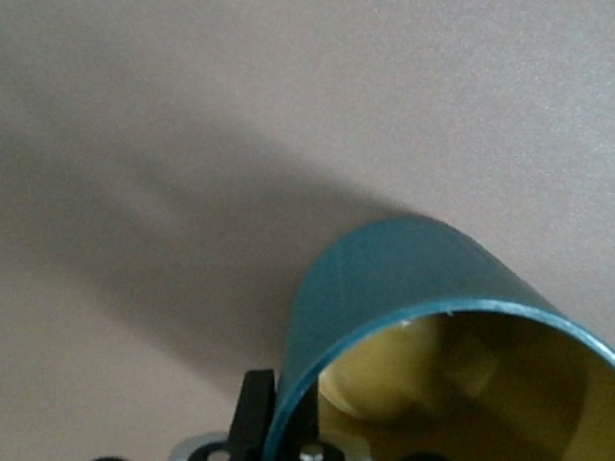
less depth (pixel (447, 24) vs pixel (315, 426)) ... pixel (315, 426)
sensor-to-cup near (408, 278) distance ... 5.5 inches
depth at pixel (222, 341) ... 8.7 inches
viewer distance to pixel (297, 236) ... 8.2 inches
